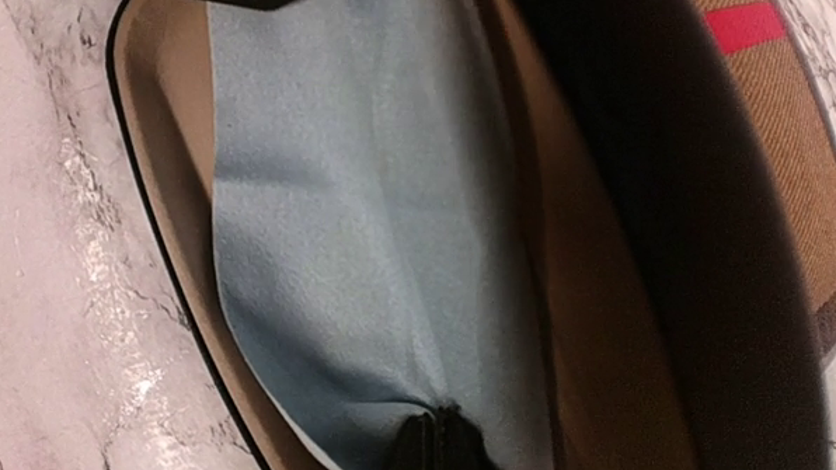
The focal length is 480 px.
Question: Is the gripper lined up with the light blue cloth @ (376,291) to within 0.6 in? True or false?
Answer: False

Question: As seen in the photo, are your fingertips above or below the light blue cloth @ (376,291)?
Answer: Below

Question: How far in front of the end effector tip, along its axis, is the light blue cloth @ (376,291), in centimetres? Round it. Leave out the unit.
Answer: 1

